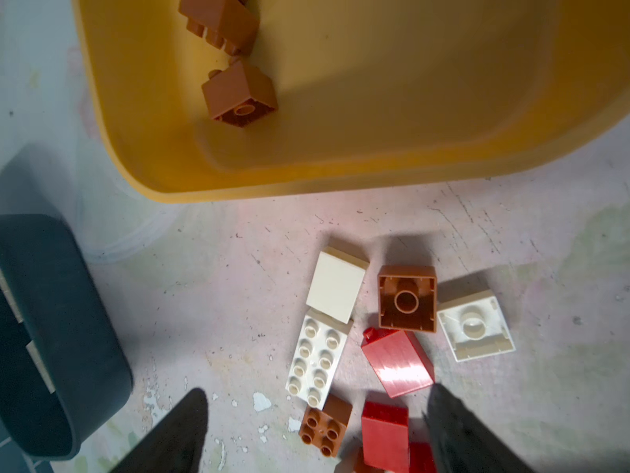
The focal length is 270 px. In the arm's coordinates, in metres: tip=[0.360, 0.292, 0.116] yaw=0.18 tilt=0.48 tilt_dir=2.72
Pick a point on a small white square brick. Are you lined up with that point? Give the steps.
Small white square brick: pixel (339, 271)
Going straight down, the gripper lands at: (368, 293)
Offset right in the picture ≈ -0.016 m
Offset up in the picture ≈ 0.016 m
Picture right, in the arm's axes = (cos(yaw), sin(yaw)) = (cos(0.18), sin(0.18)) = (0.984, 0.179)
Picture up, in the arm's axes = (-sin(yaw), cos(yaw)) = (-0.179, 0.984)
Move = offset right × picture right + offset up × picture up = -0.016 × (0.984, 0.179) + 0.016 × (-0.179, 0.984) = (-0.019, 0.013) m
Goal = tip + move = (0.360, 0.292) + (-0.019, 0.013) = (0.341, 0.305) m
Length of the move = √((-0.019)² + 0.013²) = 0.023 m
Lined up (within 0.02 m)? 0.023 ≥ 0.02, so no
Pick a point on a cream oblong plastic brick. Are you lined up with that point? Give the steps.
Cream oblong plastic brick: pixel (470, 317)
Going straight down, the gripper lands at: (368, 293)
Offset right in the picture ≈ 0.062 m
Offset up in the picture ≈ -0.001 m
Picture right, in the arm's axes = (cos(yaw), sin(yaw)) = (cos(0.18), sin(0.18)) = (0.984, 0.179)
Picture up, in the arm's axes = (-sin(yaw), cos(yaw)) = (-0.179, 0.984)
Move = offset right × picture right + offset up × picture up = 0.062 × (0.984, 0.179) + (-0.001) × (-0.179, 0.984) = (0.061, 0.010) m
Goal = tip + move = (0.360, 0.292) + (0.061, 0.010) = (0.421, 0.302) m
Length of the move = √(0.061² + 0.010²) = 0.062 m
Lined up (within 0.02 m)? 0.062 ≥ 0.02, so no
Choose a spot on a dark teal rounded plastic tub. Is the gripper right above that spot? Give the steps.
Dark teal rounded plastic tub: pixel (27, 245)
Going straight down, the gripper lands at: (368, 293)
Offset right in the picture ≈ -0.299 m
Offset up in the picture ≈ 0.018 m
Picture right, in the arm's axes = (cos(yaw), sin(yaw)) = (cos(0.18), sin(0.18)) = (0.984, 0.179)
Picture up, in the arm's axes = (-sin(yaw), cos(yaw)) = (-0.179, 0.984)
Move = offset right × picture right + offset up × picture up = -0.299 × (0.984, 0.179) + 0.018 × (-0.179, 0.984) = (-0.297, -0.036) m
Goal = tip + move = (0.360, 0.292) + (-0.297, -0.036) = (0.063, 0.256) m
Length of the move = √((-0.297)² + (-0.036)²) = 0.299 m
Lined up (within 0.02 m)? 0.299 ≥ 0.02, so no
